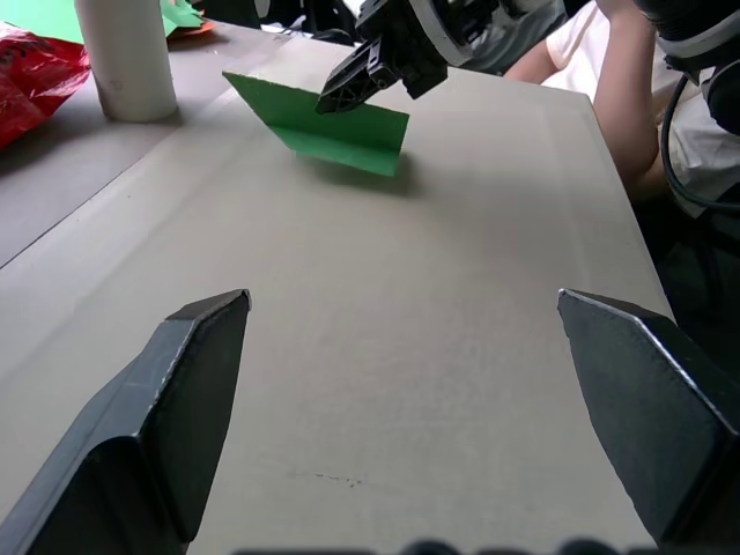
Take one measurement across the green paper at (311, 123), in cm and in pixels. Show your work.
Actual size ≈ 12.1 cm
Edge pixels: (253, 110), (401, 145)
Apparent size = sqrt((401 - 253)^2 + (145 - 110)^2) = 152 px
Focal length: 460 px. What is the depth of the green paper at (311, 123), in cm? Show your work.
Depth = focal length * actual size / apparent size = 460 * 12.1 / 152 = 36.6 cm
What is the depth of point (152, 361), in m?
0.067
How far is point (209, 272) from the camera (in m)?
0.269
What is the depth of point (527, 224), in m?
0.335
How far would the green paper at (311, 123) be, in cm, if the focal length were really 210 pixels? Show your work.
Depth = focal length * actual size / apparent size = 210 * 12.1 / 152 = 16.7 cm
